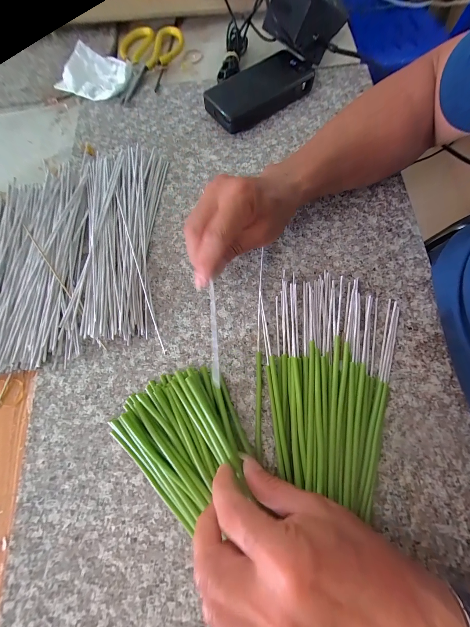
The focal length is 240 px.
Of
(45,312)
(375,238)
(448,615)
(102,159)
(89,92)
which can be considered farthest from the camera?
(89,92)

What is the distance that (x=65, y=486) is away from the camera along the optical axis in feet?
0.758

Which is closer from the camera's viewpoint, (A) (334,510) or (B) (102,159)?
(A) (334,510)

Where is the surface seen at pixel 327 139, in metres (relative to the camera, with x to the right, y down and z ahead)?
(0.101, -0.190, 0.259)

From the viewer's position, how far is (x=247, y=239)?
21.8 centimetres

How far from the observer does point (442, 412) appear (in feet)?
0.773

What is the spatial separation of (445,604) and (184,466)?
18.5 centimetres

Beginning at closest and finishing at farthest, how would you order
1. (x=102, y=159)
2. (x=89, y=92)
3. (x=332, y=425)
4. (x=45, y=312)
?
(x=332, y=425) < (x=45, y=312) < (x=102, y=159) < (x=89, y=92)

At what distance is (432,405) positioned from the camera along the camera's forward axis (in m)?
0.238

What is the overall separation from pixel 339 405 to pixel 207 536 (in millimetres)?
154

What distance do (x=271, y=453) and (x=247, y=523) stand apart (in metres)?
0.092

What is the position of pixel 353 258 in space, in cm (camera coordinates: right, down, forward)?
(14.2, -6.6, 28.5)

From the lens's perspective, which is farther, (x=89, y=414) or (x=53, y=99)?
(x=53, y=99)

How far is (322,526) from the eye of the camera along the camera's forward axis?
0.485ft

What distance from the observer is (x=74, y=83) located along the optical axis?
38.6cm

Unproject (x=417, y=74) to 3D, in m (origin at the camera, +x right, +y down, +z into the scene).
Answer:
(0.189, -0.249, 0.248)

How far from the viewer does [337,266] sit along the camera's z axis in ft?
0.929

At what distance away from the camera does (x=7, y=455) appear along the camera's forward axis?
0.252m

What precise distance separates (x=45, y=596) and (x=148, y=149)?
506mm

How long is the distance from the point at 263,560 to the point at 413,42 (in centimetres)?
135.2

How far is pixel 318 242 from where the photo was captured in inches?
11.50

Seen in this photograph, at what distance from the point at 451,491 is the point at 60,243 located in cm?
48.2

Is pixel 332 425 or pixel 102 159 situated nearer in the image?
pixel 332 425
